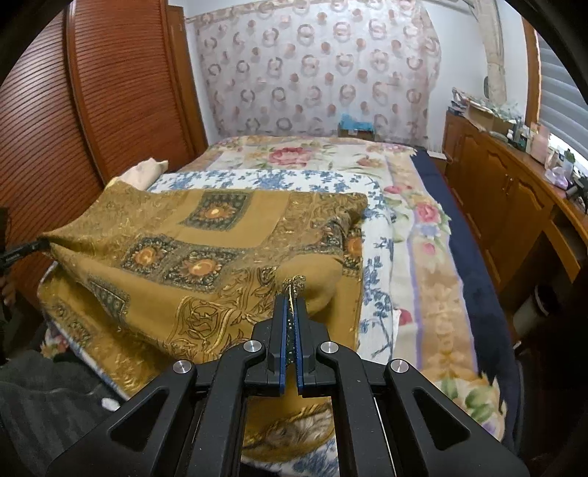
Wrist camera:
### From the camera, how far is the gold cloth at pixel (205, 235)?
0.30 metres

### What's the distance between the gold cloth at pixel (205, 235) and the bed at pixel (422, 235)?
0.66 metres

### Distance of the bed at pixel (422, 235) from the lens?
0.66 metres

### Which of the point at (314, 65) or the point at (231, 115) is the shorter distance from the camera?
the point at (314, 65)

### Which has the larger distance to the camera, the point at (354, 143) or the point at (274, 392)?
the point at (354, 143)

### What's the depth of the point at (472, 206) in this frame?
1.22 metres

